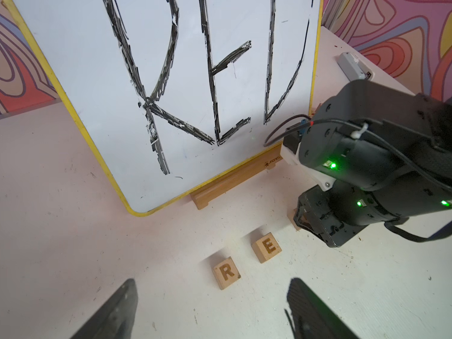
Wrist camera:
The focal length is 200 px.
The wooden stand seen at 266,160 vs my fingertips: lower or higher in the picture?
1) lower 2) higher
2
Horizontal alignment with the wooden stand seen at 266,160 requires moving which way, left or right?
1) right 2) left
1
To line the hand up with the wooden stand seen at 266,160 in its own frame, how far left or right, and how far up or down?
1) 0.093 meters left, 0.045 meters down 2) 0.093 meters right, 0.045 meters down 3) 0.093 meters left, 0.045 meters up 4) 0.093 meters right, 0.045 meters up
2
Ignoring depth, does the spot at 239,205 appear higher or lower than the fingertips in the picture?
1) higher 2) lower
1
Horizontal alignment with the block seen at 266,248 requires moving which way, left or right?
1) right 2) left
1
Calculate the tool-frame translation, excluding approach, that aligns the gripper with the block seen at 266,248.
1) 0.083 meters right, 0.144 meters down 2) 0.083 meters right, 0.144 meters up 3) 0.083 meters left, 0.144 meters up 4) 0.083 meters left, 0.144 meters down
1
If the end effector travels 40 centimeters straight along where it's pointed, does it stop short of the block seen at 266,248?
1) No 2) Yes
1
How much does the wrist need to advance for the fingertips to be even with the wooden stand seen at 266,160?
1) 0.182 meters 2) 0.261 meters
2
